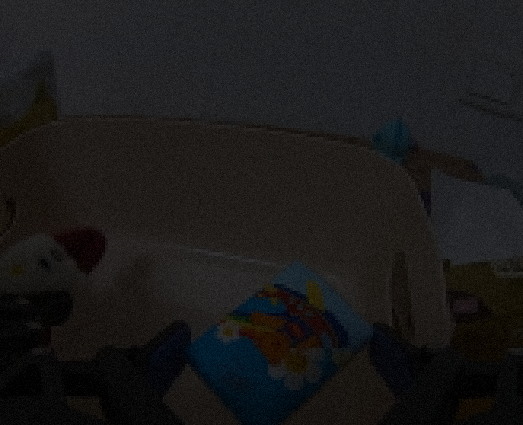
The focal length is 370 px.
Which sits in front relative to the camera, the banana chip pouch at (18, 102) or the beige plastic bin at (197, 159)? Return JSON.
{"estimate": "beige plastic bin"}
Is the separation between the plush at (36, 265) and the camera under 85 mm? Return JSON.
{"estimate": false}
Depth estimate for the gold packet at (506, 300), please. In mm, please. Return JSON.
{"estimate_mm": 208}
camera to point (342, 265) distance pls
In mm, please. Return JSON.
{"estimate_mm": 291}
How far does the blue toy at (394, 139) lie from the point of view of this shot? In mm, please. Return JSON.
{"estimate_mm": 422}
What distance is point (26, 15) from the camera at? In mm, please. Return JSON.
{"estimate_mm": 468}
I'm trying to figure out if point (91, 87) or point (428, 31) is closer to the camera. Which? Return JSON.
{"estimate": "point (428, 31)"}
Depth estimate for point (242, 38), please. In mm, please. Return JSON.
{"estimate_mm": 471}
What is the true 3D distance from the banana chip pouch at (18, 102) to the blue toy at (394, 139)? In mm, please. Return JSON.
{"estimate_mm": 440}
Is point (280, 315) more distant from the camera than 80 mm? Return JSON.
{"estimate": true}
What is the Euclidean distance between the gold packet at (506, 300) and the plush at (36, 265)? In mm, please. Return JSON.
{"estimate_mm": 288}
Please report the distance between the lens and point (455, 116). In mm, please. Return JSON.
{"estimate_mm": 480}
